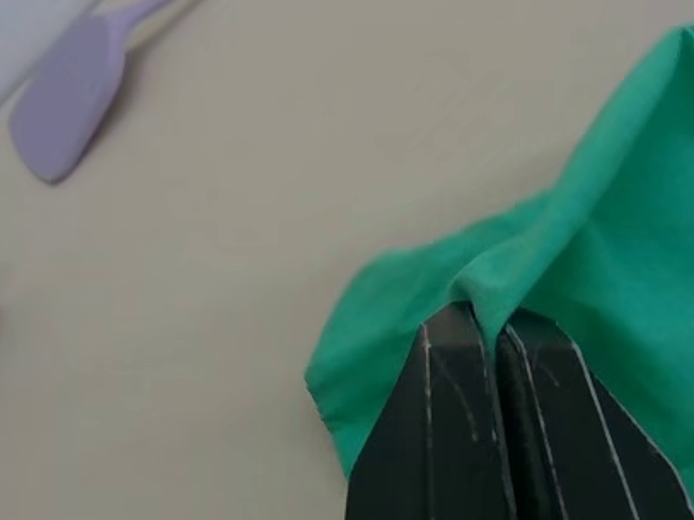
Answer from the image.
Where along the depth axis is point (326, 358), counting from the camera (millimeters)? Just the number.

176

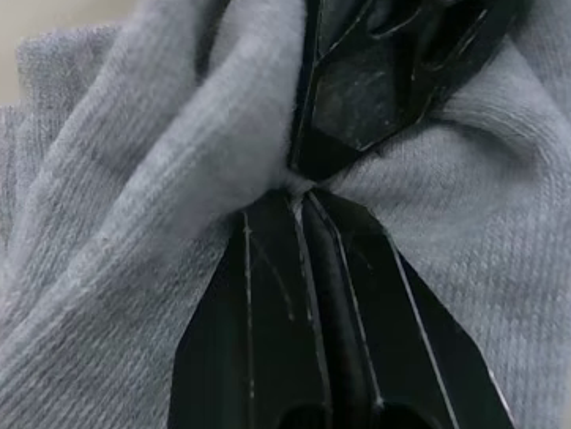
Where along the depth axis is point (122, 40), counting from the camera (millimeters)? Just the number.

84

